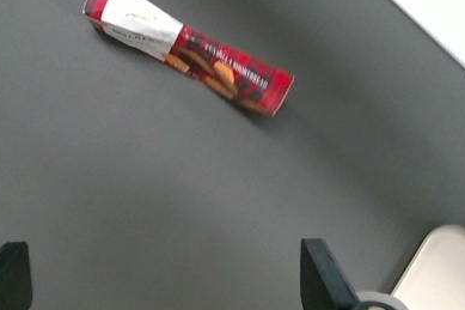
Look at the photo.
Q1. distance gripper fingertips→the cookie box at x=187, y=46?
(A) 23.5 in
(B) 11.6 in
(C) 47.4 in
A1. (B)

